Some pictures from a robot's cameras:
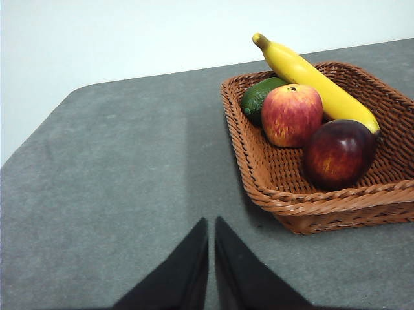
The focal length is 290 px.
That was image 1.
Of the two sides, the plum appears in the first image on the right.
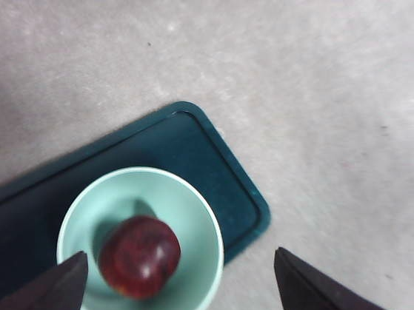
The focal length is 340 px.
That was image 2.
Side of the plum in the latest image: left.
